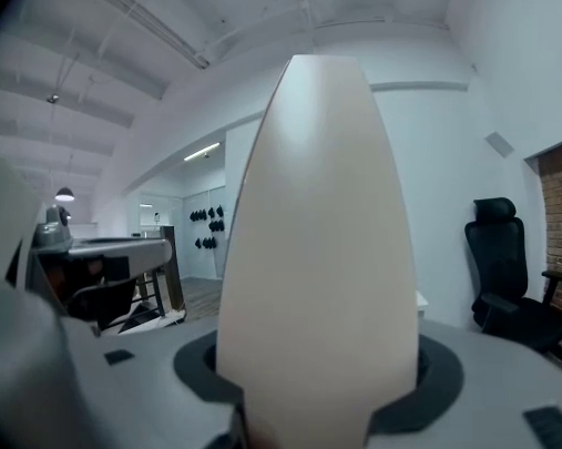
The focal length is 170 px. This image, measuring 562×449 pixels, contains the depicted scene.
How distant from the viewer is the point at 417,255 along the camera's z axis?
35.00 inches

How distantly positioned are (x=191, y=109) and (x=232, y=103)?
797 millimetres

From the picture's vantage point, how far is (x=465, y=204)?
731 millimetres

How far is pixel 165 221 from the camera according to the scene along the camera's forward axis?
479.2cm

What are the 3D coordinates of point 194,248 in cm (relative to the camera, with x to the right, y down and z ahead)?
(-255.8, 70.3, 478.2)

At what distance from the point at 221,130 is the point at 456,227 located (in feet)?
7.425

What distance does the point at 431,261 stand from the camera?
0.842m

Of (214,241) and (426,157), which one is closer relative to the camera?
(426,157)

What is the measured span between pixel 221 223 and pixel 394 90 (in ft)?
13.848

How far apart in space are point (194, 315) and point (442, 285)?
305.7 cm

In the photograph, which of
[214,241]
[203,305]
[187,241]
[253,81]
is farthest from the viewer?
[187,241]

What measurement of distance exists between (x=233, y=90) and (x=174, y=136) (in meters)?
1.038

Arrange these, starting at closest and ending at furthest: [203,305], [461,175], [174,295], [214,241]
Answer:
[461,175]
[174,295]
[203,305]
[214,241]

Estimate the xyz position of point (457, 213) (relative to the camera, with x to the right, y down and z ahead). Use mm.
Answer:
(1185, -82, 760)

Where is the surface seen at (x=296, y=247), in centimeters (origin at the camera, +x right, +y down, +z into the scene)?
(0.6, 0.8, 6.0)

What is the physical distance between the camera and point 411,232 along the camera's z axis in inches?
35.74

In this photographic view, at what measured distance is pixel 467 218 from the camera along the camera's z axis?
28.45 inches

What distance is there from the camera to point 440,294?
2.634 ft

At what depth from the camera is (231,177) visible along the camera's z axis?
5.162 feet

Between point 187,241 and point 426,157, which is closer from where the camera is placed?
point 426,157

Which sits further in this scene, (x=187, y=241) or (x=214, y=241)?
(x=187, y=241)

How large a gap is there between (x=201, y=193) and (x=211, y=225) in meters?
1.047

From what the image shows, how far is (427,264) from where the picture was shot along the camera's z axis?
33.71 inches
